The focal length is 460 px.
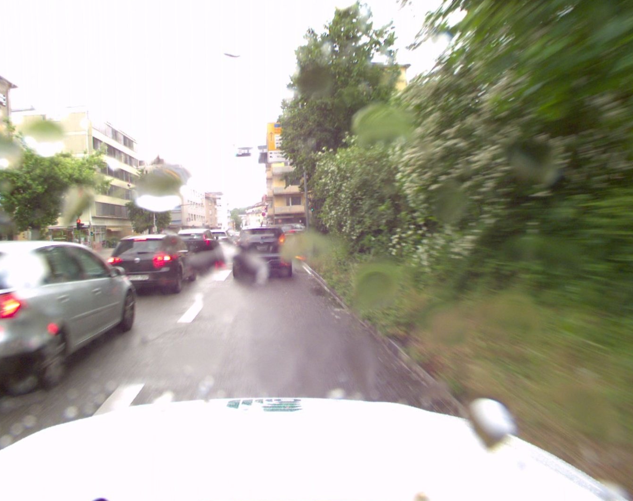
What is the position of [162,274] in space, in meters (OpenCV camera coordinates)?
(-3.65, 0.55, 10.30)

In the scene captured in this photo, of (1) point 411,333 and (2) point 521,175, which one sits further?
(1) point 411,333

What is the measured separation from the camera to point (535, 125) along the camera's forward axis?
189 inches

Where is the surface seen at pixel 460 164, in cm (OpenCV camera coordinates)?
(155, -96, 529)

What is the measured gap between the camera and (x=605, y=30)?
7.14ft

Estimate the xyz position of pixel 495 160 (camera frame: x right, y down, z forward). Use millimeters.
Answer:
(1743, -904, 4798)

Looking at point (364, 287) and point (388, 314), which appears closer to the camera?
point (388, 314)

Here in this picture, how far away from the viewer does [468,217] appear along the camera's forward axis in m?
5.74

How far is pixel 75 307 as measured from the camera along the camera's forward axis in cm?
404

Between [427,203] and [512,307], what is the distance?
2679mm

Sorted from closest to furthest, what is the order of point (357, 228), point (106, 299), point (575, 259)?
point (575, 259), point (106, 299), point (357, 228)

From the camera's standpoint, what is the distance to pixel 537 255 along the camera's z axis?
500 cm

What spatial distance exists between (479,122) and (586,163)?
1214mm

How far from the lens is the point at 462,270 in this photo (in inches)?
222

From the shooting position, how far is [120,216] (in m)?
69.2

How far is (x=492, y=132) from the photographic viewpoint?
577cm

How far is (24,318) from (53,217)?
29612 millimetres

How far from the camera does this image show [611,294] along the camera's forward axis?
12.8 feet

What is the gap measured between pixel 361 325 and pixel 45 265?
454 cm

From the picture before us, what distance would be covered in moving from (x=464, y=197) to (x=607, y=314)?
2.50m

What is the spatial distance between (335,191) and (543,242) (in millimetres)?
6874

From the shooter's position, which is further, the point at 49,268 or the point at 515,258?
the point at 515,258

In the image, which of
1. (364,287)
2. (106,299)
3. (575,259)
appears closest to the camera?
(575,259)
